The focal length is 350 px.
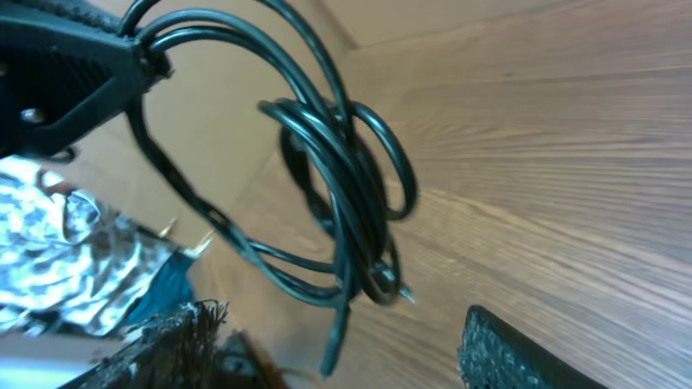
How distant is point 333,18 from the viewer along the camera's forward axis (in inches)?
40.39

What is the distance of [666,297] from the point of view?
0.281 m

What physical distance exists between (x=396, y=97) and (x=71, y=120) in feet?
2.123

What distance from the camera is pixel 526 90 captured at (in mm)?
505

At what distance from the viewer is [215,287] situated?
2.567 ft

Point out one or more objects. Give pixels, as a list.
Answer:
- cables [346,185]

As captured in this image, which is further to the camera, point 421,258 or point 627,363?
point 421,258

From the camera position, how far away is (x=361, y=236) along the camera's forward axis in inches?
4.64

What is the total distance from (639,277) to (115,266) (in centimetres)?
110.0

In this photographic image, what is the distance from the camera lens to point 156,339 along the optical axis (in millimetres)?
70

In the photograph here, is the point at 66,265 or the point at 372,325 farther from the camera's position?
the point at 66,265

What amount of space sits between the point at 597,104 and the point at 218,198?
2.802 feet

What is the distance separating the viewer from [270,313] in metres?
0.604

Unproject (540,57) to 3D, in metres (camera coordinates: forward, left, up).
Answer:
(0.523, -0.295, 0.202)

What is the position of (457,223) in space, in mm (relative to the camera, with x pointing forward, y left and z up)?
(454, -148, -39)

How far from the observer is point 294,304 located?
577 mm

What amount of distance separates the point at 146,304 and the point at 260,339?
23.47 inches

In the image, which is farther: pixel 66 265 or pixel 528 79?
pixel 66 265
